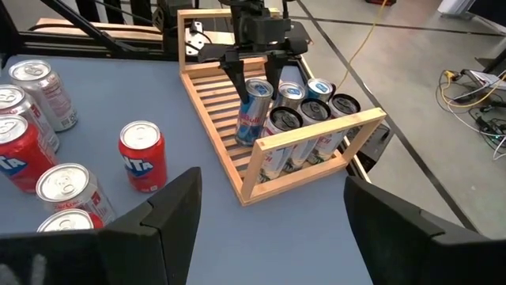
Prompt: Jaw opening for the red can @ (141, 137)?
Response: 57 millimetres

